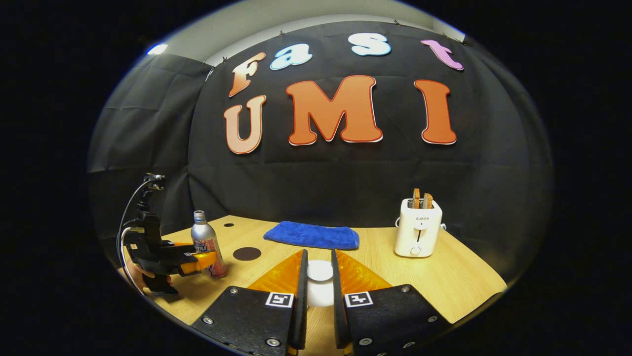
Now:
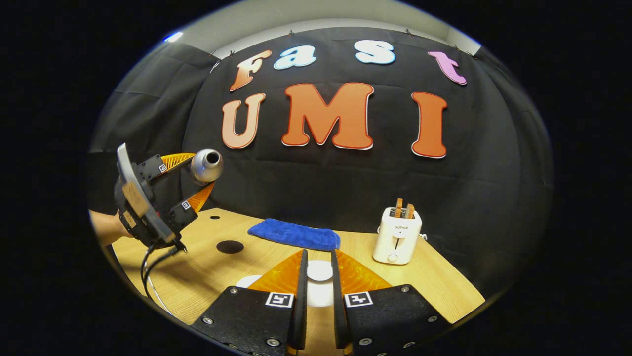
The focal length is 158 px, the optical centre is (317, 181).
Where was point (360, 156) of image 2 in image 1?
[371, 149]
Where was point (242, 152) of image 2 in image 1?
[249, 156]
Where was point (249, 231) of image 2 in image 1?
[264, 236]
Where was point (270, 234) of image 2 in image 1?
[287, 237]
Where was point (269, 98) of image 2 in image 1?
[270, 99]
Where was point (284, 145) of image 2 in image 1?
[291, 145]
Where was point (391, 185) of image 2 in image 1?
[406, 176]
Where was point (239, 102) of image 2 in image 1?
[240, 106]
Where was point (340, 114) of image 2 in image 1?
[345, 108]
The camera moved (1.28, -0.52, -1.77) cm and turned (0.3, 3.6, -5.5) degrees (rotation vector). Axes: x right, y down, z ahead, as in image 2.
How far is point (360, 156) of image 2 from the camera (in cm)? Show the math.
Same point in image 1: (371, 149)
Lens distortion: too large to triangulate
Depth ≈ 59.3 cm
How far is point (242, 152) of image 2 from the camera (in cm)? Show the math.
Same point in image 1: (249, 156)
Lens distortion: too large to triangulate
Depth ≈ 75.5 cm
